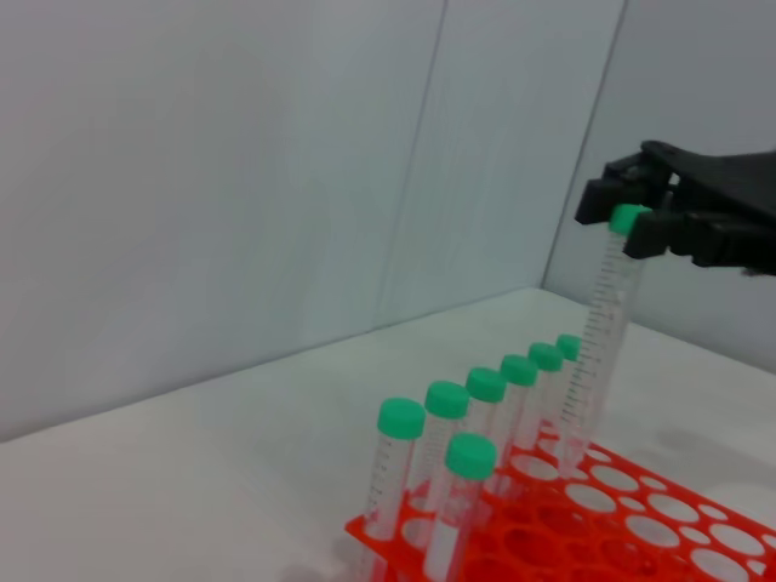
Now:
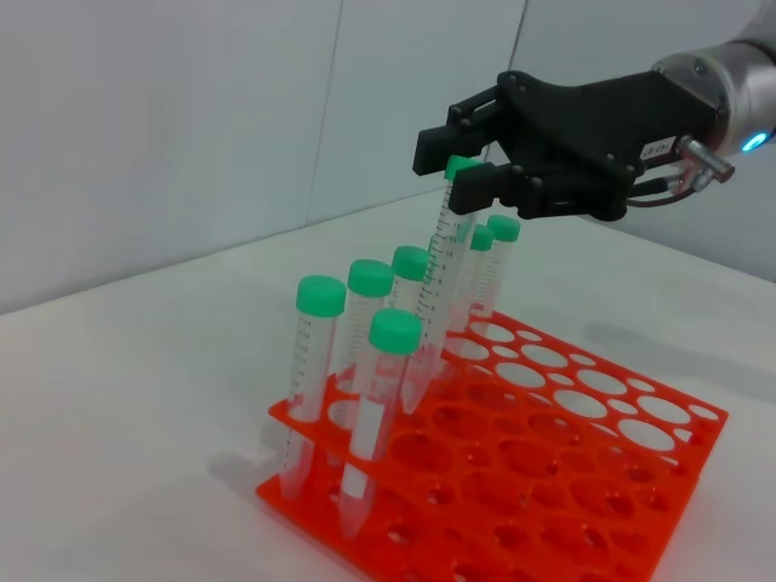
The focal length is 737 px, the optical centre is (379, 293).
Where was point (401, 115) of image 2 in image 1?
[469, 225]
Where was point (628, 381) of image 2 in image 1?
[700, 507]
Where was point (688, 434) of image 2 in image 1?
[762, 567]
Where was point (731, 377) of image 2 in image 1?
out of view
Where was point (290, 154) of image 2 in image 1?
[363, 263]
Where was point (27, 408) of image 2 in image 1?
[118, 509]
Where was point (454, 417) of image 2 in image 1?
[524, 540]
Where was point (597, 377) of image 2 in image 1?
[668, 502]
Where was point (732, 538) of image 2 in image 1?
out of view
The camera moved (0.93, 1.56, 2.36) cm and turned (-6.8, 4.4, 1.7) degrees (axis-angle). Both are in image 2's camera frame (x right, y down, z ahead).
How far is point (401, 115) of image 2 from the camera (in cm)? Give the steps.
Match in image 1: (469, 225)
Lens distortion: small
Corrected for the turn = (469, 225) rotated by (6.8, -4.4, -1.7) degrees = (410, 134)
Parallax in y = 134 - 115 = 19 px
Pixels from centre = 134 - 293 = -159 px
Depth = (focal length × move down - pixels from centre × move ahead) / parallax = (737 × 1.56 - (-159) × 2.36) / 19 = (1149.72 - (-375.24)) / 19 = 1524.96 / 19 = 80.3 cm
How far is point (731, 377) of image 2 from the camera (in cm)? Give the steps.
Match in image 1: out of view, so can't triangulate
Depth ≈ 59.9 cm
